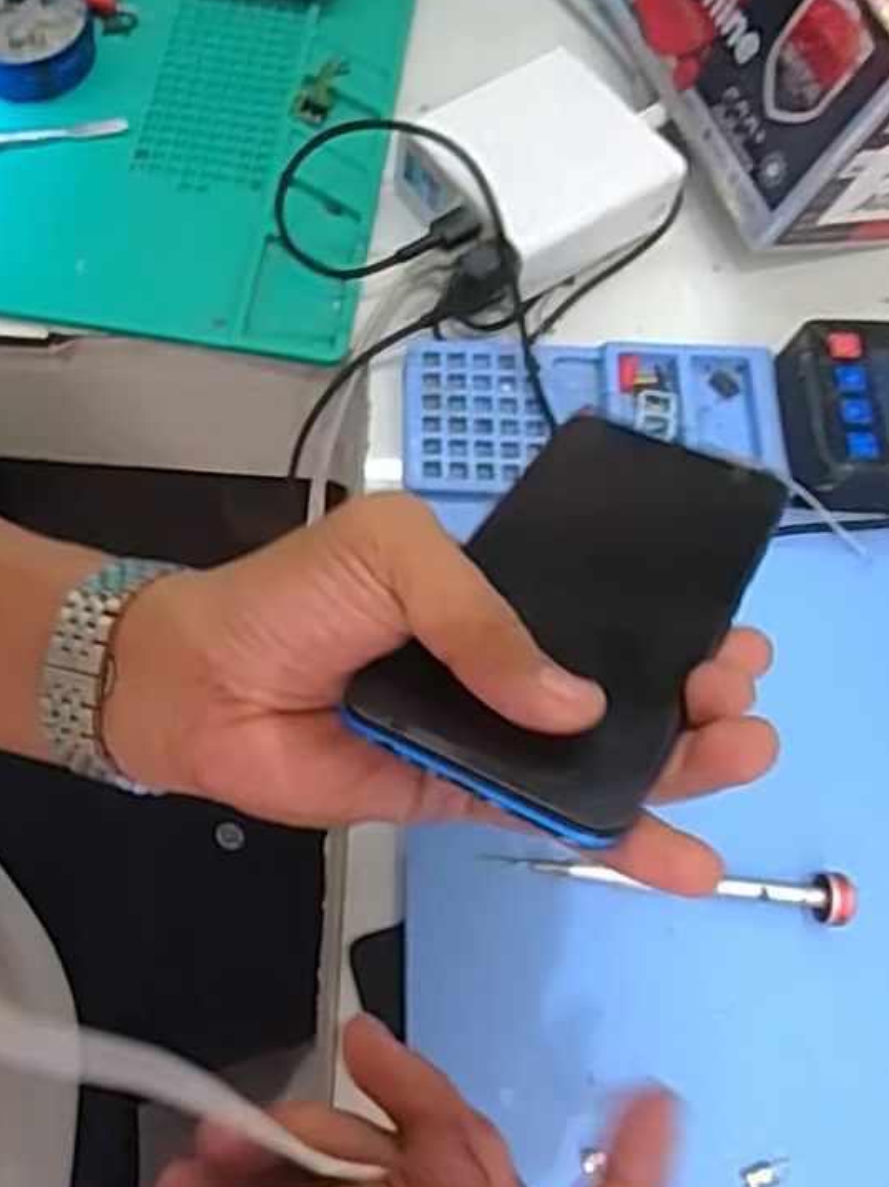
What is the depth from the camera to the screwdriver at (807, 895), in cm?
34.8
